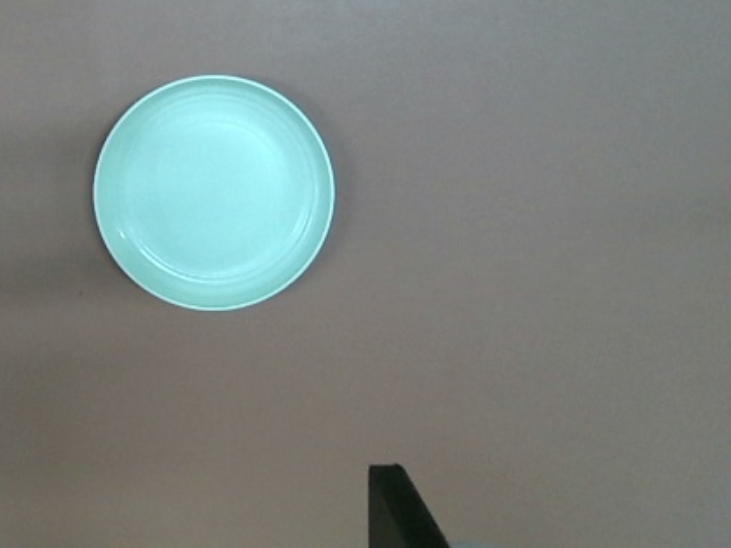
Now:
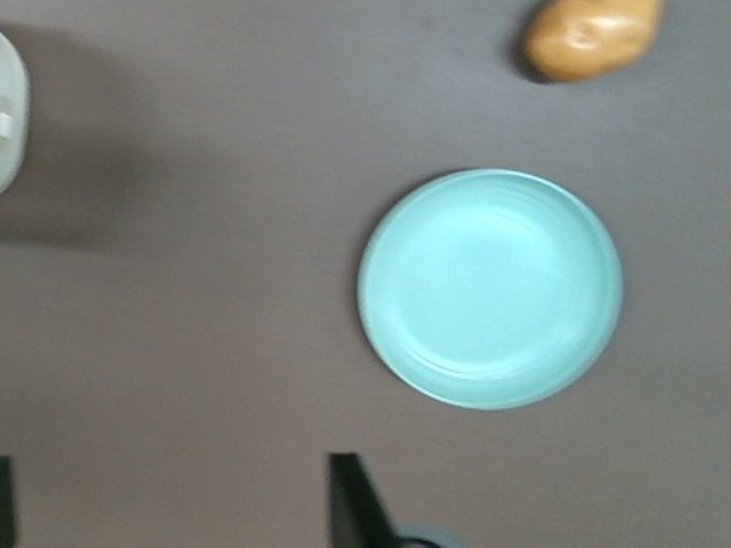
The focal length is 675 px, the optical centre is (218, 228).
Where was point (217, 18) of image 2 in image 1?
out of view
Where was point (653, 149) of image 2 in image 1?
[334, 21]
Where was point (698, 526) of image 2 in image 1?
[475, 358]
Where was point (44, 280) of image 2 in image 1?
out of view
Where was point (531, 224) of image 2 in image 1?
[241, 122]
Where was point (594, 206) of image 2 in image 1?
[297, 90]
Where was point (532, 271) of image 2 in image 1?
[257, 166]
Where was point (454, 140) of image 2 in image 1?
[149, 59]
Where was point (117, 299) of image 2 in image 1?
out of view
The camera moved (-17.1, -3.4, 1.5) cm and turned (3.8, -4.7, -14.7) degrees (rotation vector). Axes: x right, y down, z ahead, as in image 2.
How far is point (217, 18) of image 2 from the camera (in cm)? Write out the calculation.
Match in image 1: out of view, so can't triangulate
Estimated depth ≈ 54.9 cm
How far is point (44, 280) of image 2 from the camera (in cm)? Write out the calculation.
Match in image 1: out of view, so can't triangulate
Estimated depth ≈ 60.9 cm
